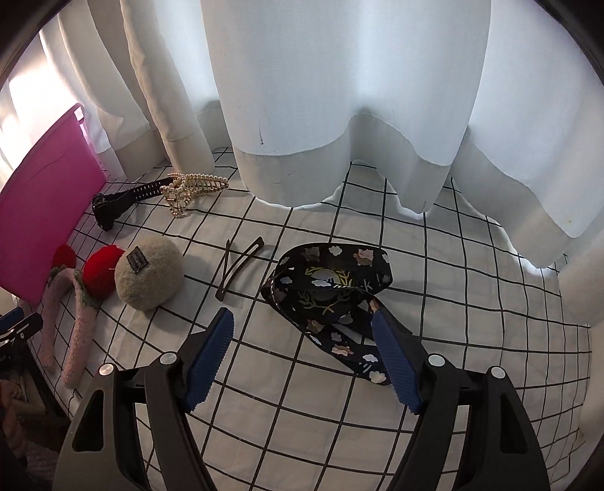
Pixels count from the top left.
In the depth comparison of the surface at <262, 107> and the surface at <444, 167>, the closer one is the surface at <262, 107>.
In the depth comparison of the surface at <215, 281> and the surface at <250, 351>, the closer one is the surface at <250, 351>.
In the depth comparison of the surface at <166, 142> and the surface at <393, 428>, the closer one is the surface at <393, 428>.
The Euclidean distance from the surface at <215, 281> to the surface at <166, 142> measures 18.8 centimeters.
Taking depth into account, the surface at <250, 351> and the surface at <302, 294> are 6.3 centimeters apart.
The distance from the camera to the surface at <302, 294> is 17.0 centimeters.
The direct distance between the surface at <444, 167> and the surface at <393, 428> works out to 22.3 centimeters.
